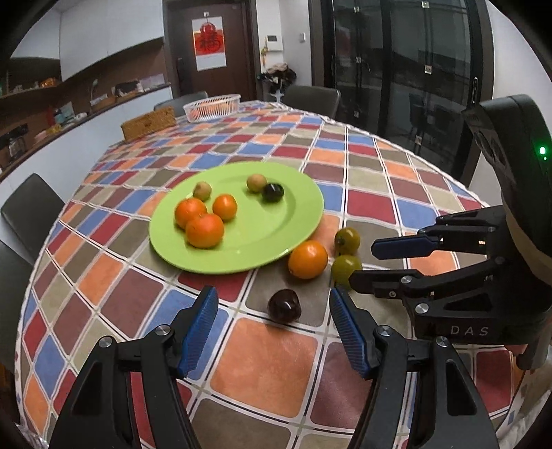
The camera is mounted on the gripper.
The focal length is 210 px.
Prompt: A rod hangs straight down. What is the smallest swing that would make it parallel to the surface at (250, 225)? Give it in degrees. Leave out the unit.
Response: 89

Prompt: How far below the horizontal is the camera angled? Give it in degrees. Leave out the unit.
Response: 41

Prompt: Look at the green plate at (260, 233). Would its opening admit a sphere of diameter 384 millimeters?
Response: No

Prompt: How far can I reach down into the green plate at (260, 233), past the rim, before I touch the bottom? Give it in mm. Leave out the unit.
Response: 16

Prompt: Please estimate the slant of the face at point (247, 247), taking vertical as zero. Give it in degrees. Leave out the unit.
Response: 68

